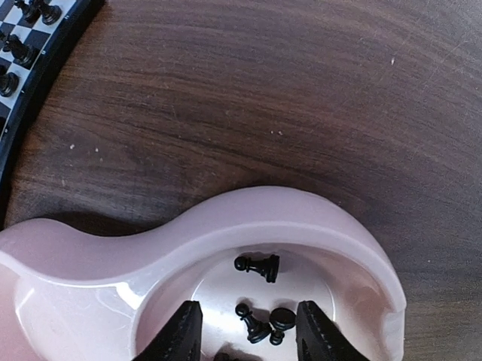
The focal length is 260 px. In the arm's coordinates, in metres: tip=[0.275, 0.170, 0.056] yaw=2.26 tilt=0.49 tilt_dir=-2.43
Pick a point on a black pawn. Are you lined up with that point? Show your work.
Black pawn: at (258, 330)
Going straight down, the gripper lands at: (249, 282)
Gap right in the image ≈ 0.006 m
Gap up in the image ≈ -0.029 m
Image right, in the arm's axes = (cos(yaw), sin(yaw)) = (cos(2.26), sin(2.26)) = (-0.636, 0.772)
Image up, in the arm's axes = (-sin(yaw), cos(yaw)) = (-0.772, -0.636)
Move = gap right × image right + gap up × image up = 0.006 × (-0.636, 0.772) + (-0.029) × (-0.772, -0.636) = (0.019, 0.023) m
Target = tip + move = (0.275, 0.170) + (0.019, 0.023) = (0.294, 0.193) m
Length of the move = √(0.019² + 0.023²) = 0.030 m
Lined up (within 0.02 m)? 0.030 ≥ 0.02, so no
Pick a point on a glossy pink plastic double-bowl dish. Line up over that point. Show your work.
Glossy pink plastic double-bowl dish: at (86, 297)
Going straight down, the gripper lands at: (249, 282)
Gap right in the image ≈ -0.071 m
Gap up in the image ≈ 0.003 m
Image right, in the arm's axes = (cos(yaw), sin(yaw)) = (cos(2.26), sin(2.26)) = (-0.636, 0.772)
Image up, in the arm's axes = (-sin(yaw), cos(yaw)) = (-0.772, -0.636)
Move = gap right × image right + gap up × image up = -0.071 × (-0.636, 0.772) + 0.003 × (-0.772, -0.636) = (0.043, -0.057) m
Target = tip + move = (0.275, 0.170) + (0.043, -0.057) = (0.318, 0.113) m
Length of the move = √(0.043² + (-0.057)²) = 0.071 m
Lined up already (within 0.02 m)? 0.071 ≥ 0.02, so no
